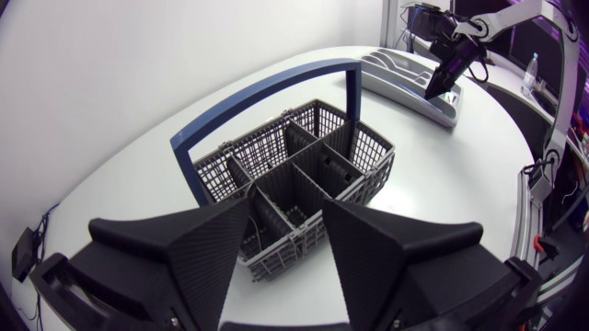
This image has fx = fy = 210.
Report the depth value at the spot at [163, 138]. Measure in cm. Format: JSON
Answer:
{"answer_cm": 48.7}
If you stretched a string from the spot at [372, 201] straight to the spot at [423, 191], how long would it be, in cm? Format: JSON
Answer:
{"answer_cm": 10.6}
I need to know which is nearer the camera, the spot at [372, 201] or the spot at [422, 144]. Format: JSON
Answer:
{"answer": "spot at [372, 201]"}
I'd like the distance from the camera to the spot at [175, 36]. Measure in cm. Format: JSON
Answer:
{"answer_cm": 45.7}
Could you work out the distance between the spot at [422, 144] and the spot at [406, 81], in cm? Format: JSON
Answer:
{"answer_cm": 22.0}
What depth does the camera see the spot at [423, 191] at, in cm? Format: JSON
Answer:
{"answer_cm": 30.7}
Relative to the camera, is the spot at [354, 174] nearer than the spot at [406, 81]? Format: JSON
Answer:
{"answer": true}
